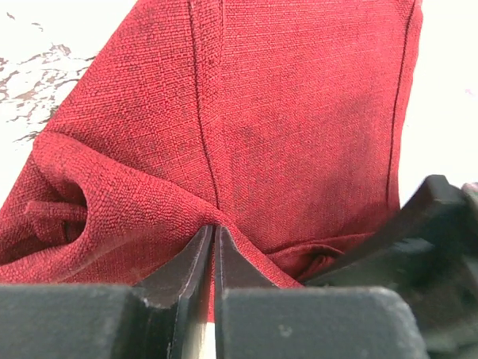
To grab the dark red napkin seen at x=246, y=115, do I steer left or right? right
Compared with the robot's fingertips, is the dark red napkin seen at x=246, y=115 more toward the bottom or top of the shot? top
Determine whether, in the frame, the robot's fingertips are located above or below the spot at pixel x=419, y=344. above
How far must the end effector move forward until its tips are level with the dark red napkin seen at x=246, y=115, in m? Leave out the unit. 0.045
